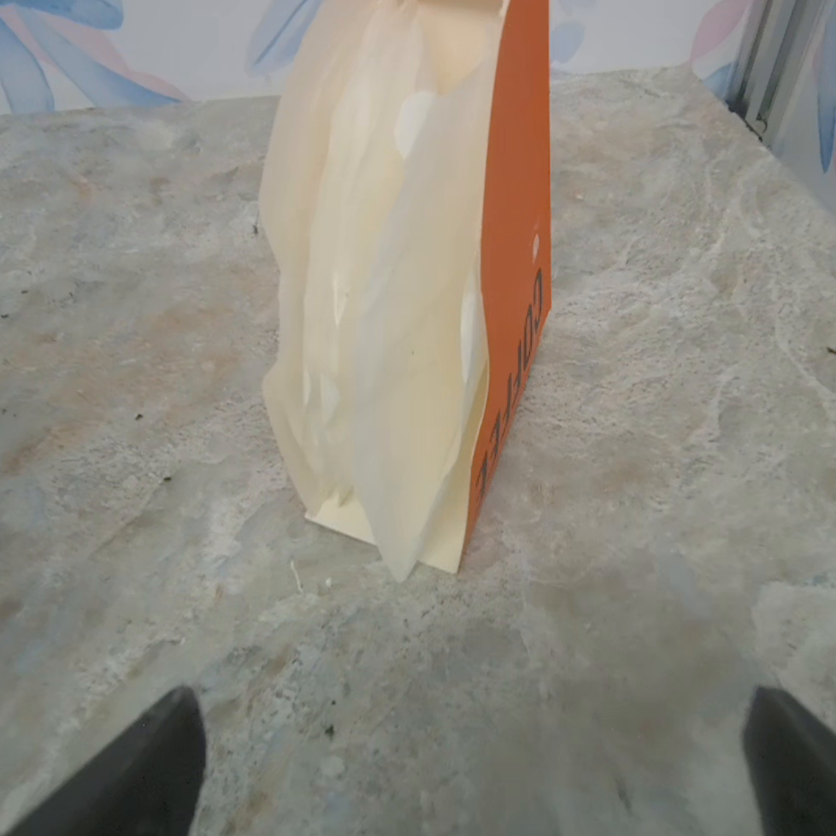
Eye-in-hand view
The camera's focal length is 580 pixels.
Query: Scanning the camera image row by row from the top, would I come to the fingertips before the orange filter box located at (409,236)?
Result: No.
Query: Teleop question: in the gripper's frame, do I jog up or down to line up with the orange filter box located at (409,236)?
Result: It's up.
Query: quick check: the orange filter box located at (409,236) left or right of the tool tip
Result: Left, as far as I can tell.
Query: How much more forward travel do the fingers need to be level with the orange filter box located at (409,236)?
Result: About 8.3 centimeters along the axis.
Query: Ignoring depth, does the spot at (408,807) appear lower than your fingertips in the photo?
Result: Yes.
